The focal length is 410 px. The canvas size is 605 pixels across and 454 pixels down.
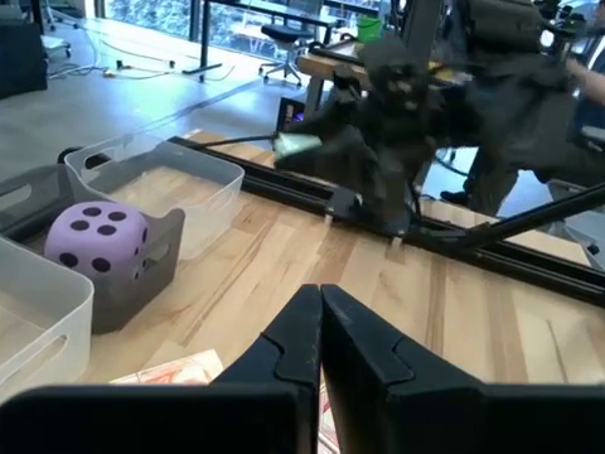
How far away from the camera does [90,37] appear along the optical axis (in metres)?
4.660

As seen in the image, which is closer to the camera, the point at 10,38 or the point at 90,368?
the point at 90,368

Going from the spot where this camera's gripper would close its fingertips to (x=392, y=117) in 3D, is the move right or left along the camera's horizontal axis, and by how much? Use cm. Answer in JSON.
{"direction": "right", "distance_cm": 7.1}

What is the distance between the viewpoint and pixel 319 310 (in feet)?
0.284

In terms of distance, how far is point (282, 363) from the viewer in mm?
64

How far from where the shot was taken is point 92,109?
3.103 metres

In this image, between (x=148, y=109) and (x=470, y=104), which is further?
(x=148, y=109)

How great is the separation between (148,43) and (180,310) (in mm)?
5316

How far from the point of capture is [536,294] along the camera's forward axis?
1.873 ft

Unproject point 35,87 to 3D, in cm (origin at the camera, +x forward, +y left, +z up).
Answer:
(325.1, 219.4, 114.6)

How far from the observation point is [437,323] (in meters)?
0.482

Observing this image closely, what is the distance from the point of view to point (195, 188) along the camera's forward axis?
639mm

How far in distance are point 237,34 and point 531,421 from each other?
5.311 m

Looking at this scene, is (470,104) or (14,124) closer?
(470,104)

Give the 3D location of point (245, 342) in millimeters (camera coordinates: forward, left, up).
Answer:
(404, 57, -115)

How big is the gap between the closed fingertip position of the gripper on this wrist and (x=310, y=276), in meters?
0.404

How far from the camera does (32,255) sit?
33.2 centimetres

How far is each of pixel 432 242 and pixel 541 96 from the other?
0.335 m

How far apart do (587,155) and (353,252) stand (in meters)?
1.755

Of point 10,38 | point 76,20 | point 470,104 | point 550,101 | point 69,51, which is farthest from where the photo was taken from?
point 76,20

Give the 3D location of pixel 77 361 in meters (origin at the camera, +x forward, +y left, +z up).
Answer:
(0.323, 0.184, -0.110)

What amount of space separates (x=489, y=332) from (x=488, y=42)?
0.318m

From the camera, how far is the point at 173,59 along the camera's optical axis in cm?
454.5

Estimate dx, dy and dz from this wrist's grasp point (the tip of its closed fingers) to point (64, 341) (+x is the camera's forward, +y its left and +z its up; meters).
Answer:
(0.194, 0.188, -0.068)

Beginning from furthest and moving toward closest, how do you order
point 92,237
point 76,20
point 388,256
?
point 76,20, point 388,256, point 92,237

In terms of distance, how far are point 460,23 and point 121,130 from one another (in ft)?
9.589

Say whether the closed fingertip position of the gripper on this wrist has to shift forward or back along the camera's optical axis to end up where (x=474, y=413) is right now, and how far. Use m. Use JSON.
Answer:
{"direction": "back", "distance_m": 0.073}
